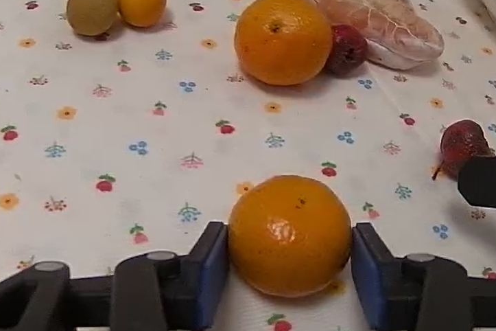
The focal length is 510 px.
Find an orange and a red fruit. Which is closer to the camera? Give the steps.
Orange: at (288, 229), depth ≈ 14.3 cm
Red fruit: at (349, 47), depth ≈ 24.6 cm
Compare the depths: 14.3 < 24.6
Answer: orange
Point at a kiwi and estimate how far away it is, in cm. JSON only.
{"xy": [93, 3], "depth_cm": 22.1}
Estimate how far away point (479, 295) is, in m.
0.096
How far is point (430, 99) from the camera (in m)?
0.262
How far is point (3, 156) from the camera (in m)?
0.173
